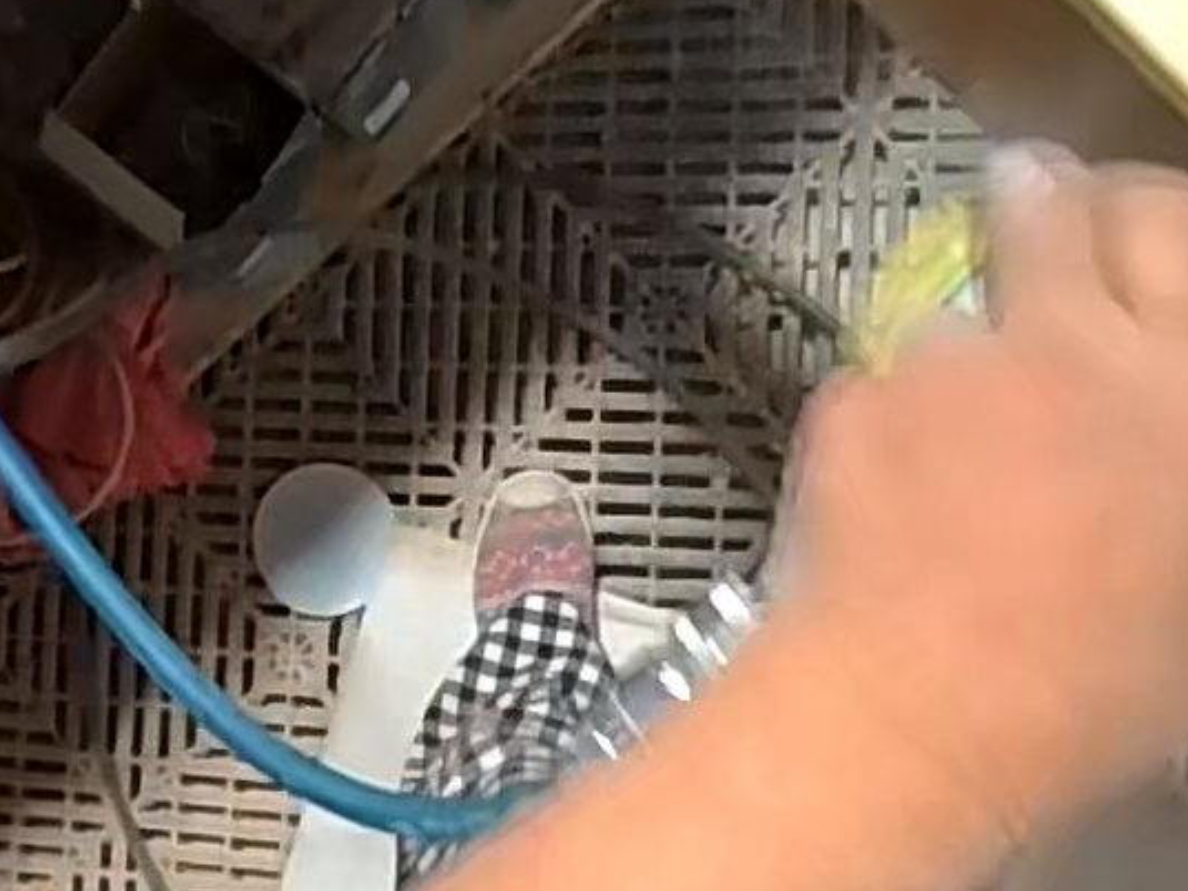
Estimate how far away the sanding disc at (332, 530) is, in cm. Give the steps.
Edge pixels: (323, 463), (323, 618)
Physical size ~ 12.4 cm
Apparent size = 618 - 463 = 155 px
Focal length ~ 1440 px
Distance from the camera = focal length * physical size / apparent size = 1440 * 12.4 / 155 = 115.2 cm
